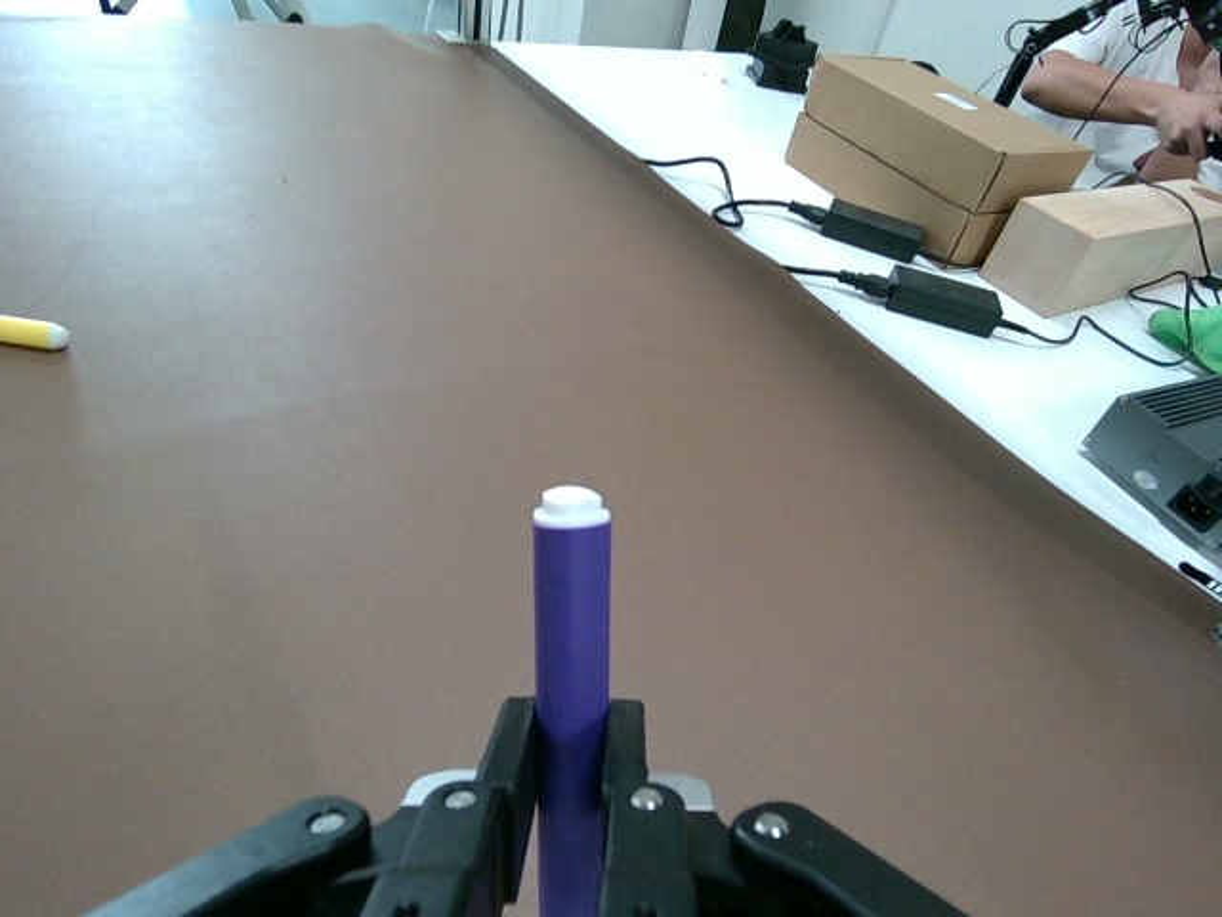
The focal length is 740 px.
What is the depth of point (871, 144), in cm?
84.2
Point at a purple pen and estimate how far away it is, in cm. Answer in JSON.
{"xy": [569, 520], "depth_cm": 13.9}
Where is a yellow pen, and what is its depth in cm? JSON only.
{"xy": [27, 333], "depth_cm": 44.8}
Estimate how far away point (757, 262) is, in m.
0.72
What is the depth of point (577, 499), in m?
0.14
